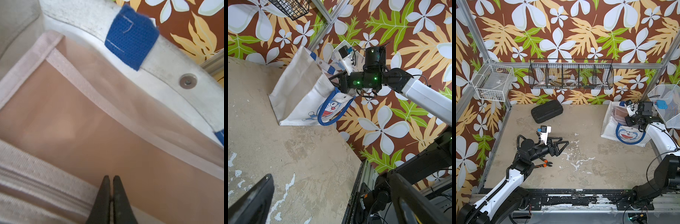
Q1. How far forward is the canvas bag near (301, 93), measured from the fingertips along where the gripper points?
A1. 34.8 cm

Q2. What lateral correction lines the TCP up with the canvas bag near (301, 93)?
A2. left by 10.5 cm

